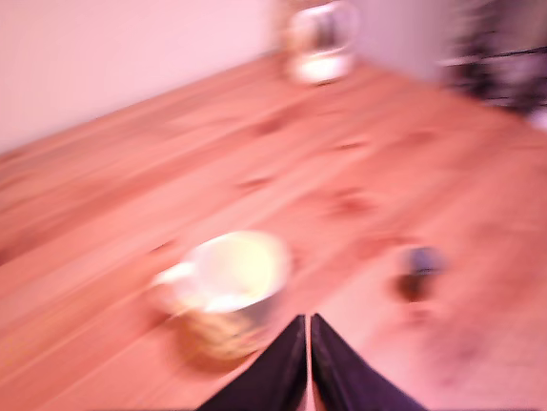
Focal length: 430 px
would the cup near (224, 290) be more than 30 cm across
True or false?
false

